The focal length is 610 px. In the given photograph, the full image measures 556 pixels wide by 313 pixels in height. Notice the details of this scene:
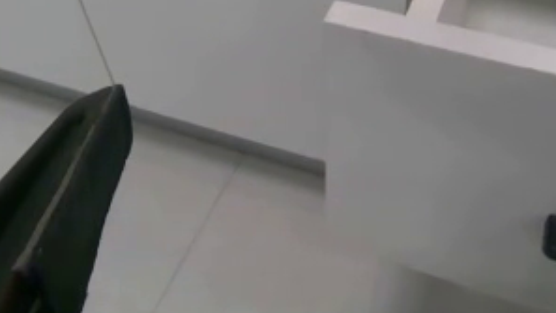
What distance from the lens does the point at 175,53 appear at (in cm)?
71.2

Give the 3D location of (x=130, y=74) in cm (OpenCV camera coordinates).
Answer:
(-18.5, -10.3, 77.7)

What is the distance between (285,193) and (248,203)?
0.052m

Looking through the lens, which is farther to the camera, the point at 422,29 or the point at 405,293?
the point at 405,293

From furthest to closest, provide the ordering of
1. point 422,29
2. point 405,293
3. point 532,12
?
point 405,293 → point 532,12 → point 422,29

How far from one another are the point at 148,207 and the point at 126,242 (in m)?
0.057

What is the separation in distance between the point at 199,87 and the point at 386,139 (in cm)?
43.9

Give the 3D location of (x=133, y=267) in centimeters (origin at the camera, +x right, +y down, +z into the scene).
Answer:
(-18.5, 13.8, 80.9)

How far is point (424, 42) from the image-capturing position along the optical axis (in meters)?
0.279

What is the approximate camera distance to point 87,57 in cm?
78.3

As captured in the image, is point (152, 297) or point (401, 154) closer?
point (401, 154)

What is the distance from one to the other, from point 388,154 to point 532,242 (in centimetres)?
10.0

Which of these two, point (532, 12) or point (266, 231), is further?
point (266, 231)

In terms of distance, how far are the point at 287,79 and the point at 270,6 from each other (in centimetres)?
9.5

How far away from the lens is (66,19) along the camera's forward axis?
2.433ft

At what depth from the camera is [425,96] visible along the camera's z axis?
0.993ft

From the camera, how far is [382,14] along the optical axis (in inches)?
11.49

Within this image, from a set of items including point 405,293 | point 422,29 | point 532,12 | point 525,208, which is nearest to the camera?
point 422,29

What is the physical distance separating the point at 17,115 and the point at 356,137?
2.489 feet

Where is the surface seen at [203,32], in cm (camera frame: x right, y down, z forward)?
(-8.2, -13.3, 66.5)

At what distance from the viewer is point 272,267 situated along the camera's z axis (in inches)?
31.17

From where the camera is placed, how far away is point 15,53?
0.844 m

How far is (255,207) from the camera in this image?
33.28 inches
